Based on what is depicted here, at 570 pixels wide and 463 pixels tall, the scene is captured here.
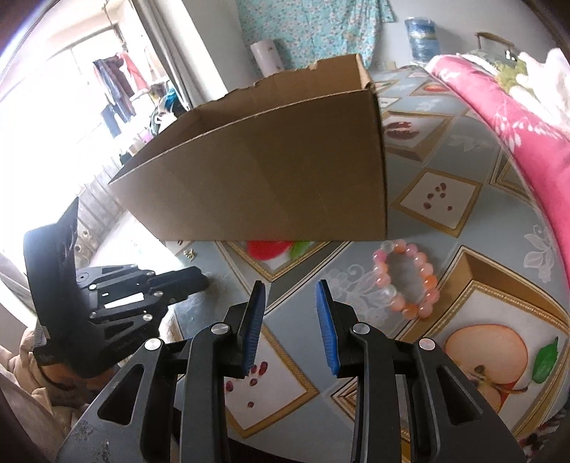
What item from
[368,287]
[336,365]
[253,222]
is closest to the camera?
[336,365]

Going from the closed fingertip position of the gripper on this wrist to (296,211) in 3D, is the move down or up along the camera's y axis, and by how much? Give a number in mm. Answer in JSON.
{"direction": "up", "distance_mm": 52}

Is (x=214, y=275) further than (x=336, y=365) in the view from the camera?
Yes

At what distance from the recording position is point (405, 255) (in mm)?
138

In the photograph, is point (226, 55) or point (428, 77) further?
point (226, 55)

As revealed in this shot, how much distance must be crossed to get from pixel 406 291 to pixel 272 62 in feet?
6.56

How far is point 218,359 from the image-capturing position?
2.54 inches

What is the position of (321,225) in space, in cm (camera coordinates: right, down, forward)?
(2.1, -0.7, 15.7)

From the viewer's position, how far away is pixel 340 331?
79 mm

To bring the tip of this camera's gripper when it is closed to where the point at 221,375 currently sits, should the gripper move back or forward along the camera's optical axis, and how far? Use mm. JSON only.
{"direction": "back", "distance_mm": 68}

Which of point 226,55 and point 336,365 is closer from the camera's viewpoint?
point 336,365

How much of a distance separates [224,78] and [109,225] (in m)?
1.92

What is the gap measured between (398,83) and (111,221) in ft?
8.75

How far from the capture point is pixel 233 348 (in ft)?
0.23

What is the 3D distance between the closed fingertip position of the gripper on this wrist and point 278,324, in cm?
3.0

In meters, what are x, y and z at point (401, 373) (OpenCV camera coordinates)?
(0.042, 0.052, 0.063)

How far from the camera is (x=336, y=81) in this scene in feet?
0.78

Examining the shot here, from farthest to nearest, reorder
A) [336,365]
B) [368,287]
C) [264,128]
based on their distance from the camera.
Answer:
[368,287] > [264,128] > [336,365]

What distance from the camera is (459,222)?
0.13 meters

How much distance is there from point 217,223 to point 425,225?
176mm

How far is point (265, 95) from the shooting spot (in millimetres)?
279

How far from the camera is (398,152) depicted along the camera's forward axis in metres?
0.22

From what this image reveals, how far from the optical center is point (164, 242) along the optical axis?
26.5 cm

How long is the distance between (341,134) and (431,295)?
0.10m

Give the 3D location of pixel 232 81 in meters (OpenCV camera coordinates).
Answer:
(-0.481, -1.255, 1.425)

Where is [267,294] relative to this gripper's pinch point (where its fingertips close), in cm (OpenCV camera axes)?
(-1.9, 0.9, 3.1)

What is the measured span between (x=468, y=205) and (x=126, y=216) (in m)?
2.46
